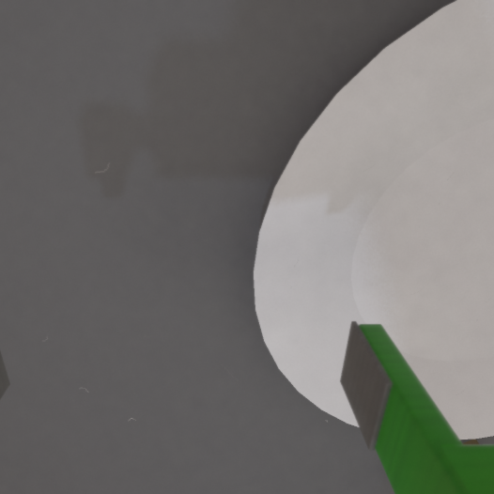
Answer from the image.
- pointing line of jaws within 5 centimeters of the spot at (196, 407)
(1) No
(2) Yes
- 1
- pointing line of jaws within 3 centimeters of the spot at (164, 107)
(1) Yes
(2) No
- 2
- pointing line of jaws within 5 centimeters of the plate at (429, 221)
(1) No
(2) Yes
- 1
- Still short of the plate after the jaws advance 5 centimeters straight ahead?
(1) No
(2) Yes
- 2
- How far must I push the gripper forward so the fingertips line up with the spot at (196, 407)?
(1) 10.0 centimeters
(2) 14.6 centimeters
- 1
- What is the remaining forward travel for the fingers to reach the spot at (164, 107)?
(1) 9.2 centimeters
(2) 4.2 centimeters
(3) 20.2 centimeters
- 1
